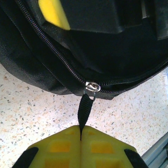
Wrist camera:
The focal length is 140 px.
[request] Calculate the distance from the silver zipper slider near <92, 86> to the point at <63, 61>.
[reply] 28 mm
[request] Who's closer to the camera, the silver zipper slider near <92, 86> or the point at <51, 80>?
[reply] the silver zipper slider near <92, 86>
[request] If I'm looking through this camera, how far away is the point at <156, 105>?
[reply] 296 mm
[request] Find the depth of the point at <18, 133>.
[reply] 147 mm
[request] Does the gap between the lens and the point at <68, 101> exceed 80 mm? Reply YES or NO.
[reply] YES
